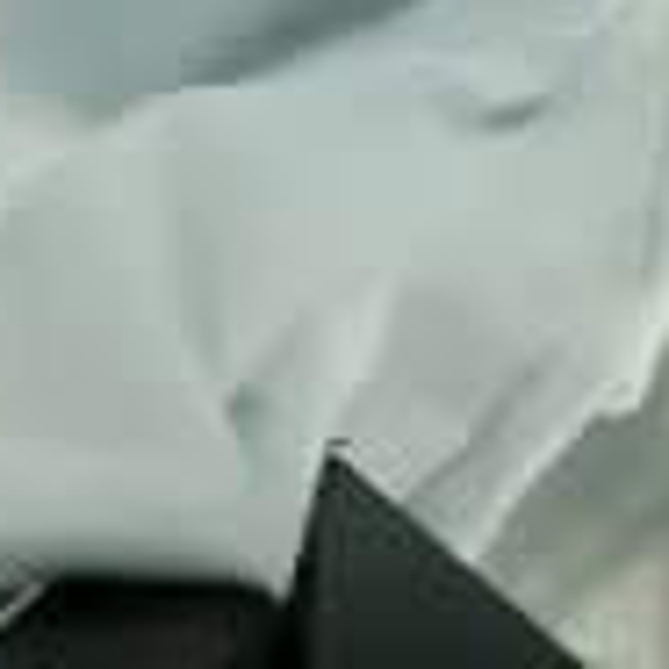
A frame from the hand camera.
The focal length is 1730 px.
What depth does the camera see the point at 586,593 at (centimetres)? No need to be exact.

58 centimetres from the camera.

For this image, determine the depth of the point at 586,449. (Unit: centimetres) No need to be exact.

The point at 586,449 sits about 57 centimetres away.

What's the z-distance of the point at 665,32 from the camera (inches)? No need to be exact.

Roughly 23 inches.

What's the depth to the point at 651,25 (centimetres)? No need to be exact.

Somewhere near 57 centimetres.

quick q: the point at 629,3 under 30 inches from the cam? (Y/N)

Y

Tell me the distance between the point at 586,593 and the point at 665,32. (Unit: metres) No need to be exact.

It's about 0.19 metres.

